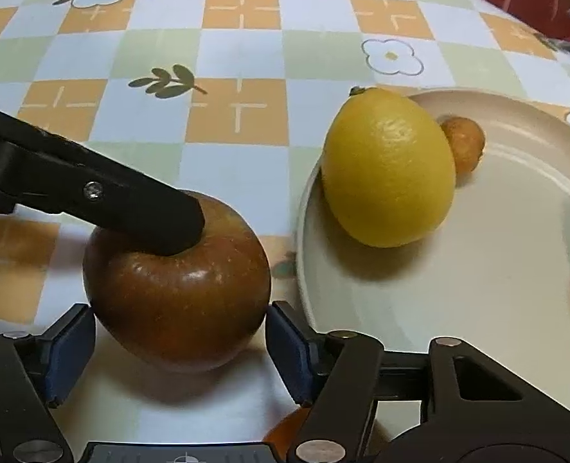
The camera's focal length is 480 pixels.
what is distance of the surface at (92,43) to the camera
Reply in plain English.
The z-distance from the camera to the surface at (92,43) is 0.295 metres.
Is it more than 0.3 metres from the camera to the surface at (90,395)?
No.
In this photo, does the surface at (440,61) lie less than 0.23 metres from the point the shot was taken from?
No.
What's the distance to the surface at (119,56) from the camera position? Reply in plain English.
The distance from the camera to the surface at (119,56) is 0.287 metres.
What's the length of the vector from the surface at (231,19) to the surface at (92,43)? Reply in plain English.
The vector from the surface at (231,19) to the surface at (92,43) has a length of 0.099 metres.
